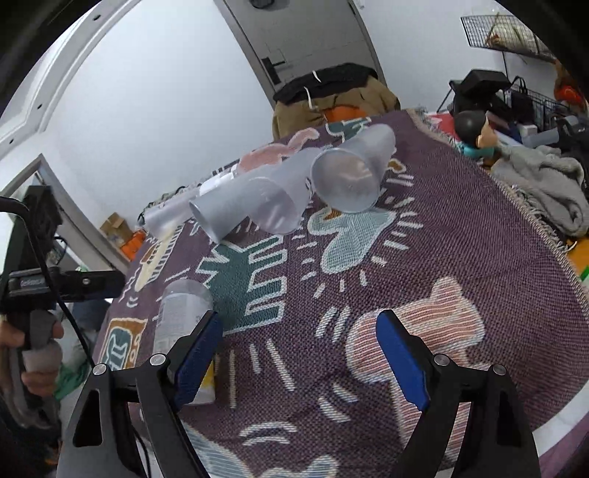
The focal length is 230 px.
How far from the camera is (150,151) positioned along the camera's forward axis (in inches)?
62.35

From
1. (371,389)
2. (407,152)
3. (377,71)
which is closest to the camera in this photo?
(371,389)

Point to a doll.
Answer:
(475,129)

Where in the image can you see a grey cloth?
(545, 188)

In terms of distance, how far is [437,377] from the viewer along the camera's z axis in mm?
62

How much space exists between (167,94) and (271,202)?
184.3cm

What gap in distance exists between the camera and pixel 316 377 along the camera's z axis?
0.540 feet

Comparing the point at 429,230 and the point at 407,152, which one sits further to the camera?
the point at 407,152

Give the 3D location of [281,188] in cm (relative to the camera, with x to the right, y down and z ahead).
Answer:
(-1.9, -7.6, 26.0)

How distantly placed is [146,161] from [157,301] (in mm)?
1996

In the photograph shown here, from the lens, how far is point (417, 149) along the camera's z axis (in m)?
0.325

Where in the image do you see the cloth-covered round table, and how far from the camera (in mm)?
(460, 257), 173 mm

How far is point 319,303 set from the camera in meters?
0.211

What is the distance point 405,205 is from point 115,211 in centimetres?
288.7

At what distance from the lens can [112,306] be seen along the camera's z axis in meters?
0.402

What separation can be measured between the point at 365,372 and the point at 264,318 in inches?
4.51

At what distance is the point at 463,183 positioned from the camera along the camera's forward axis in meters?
0.226

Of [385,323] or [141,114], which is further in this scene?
[141,114]

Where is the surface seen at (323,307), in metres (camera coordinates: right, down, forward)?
(0.023, 0.050, 0.206)

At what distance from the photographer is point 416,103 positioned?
1.022 meters
